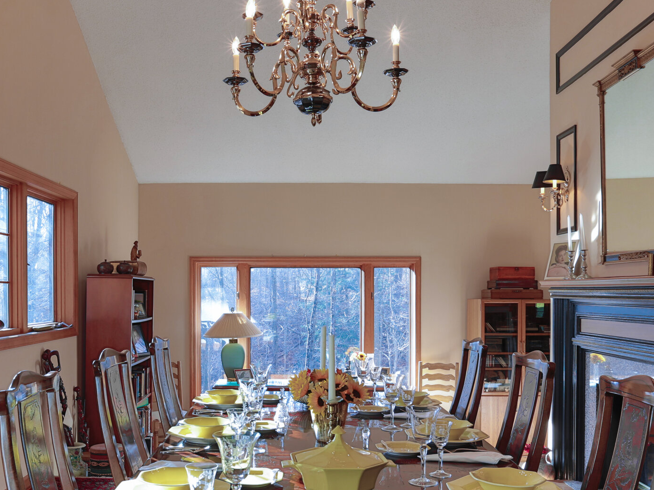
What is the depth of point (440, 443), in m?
2.055
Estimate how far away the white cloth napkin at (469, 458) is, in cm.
234.0
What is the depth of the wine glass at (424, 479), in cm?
202.9
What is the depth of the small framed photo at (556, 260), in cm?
462.5
